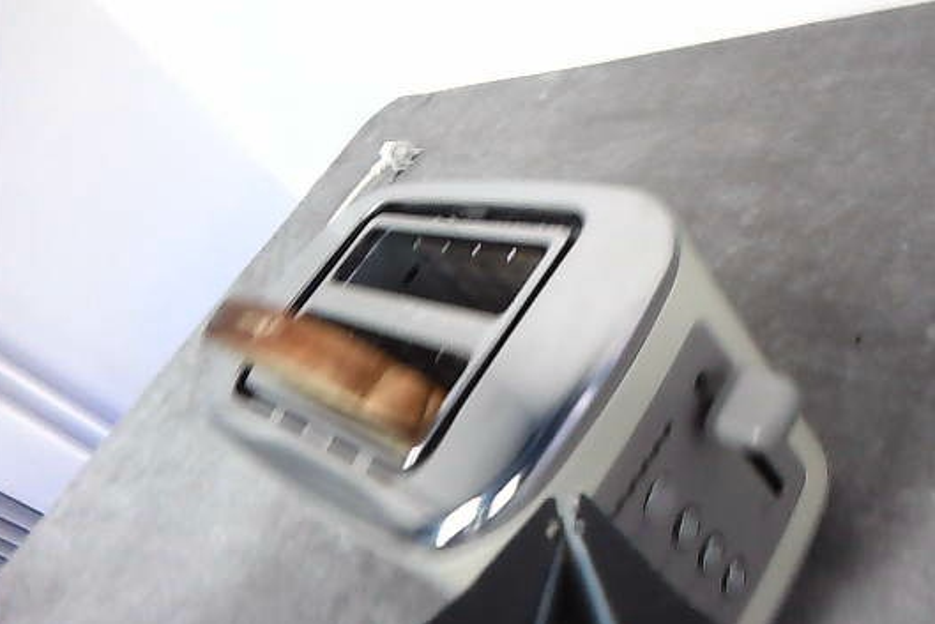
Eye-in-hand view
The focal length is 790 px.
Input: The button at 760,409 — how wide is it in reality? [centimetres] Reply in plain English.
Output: A gripper closing on the button at 760,409 needs an opening of about 2.9 cm.
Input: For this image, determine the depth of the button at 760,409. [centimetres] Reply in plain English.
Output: In camera coordinates, the button at 760,409 has a depth of 25.7 cm.
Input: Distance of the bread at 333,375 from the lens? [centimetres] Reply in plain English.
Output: Along the camera's viewing axis, the bread at 333,375 is 28.5 cm out.
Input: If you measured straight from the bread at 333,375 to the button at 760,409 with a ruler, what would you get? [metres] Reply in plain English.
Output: From the bread at 333,375 to the button at 760,409 it is 0.149 m.
